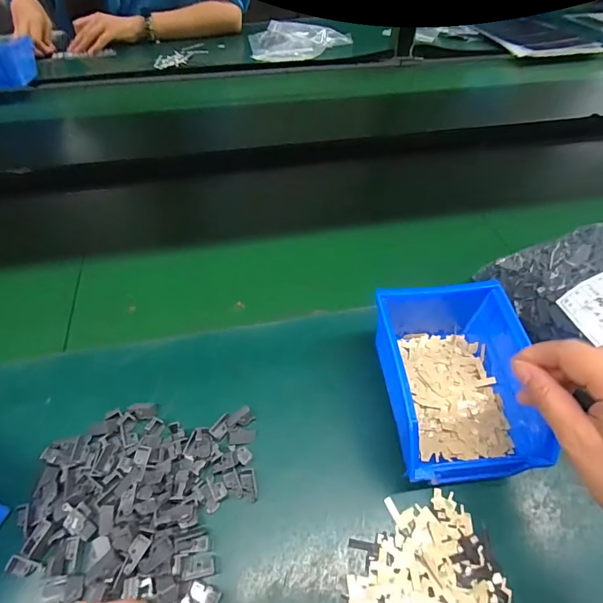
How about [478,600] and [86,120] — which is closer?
[478,600]

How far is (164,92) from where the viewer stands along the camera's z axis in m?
0.921

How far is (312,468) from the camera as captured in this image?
0.306 metres

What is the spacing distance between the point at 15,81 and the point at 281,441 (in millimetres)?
805

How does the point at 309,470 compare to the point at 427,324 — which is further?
the point at 427,324

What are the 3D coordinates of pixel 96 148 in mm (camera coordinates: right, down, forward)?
(-492, -369, 938)

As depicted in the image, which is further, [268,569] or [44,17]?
[44,17]

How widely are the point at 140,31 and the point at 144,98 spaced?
5.76 inches

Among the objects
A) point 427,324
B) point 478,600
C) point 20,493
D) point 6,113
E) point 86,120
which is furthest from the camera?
point 86,120

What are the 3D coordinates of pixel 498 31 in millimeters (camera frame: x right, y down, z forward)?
(475, -651, 943)

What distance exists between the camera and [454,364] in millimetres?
348

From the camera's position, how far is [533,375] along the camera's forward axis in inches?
9.18

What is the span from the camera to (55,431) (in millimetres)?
318

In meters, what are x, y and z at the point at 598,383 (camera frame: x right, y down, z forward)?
(0.149, 0.041, 0.196)

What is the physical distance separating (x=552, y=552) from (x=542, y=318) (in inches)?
7.19

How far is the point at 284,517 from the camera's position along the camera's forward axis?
0.285m

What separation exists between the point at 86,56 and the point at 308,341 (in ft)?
2.956

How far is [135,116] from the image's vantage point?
933 mm

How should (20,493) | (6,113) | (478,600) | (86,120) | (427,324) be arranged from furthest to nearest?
1. (86,120)
2. (6,113)
3. (427,324)
4. (20,493)
5. (478,600)

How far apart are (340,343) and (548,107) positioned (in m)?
1.478

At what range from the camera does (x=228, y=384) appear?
1.159ft

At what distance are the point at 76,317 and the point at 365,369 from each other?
0.296 metres

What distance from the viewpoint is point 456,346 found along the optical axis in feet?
1.195
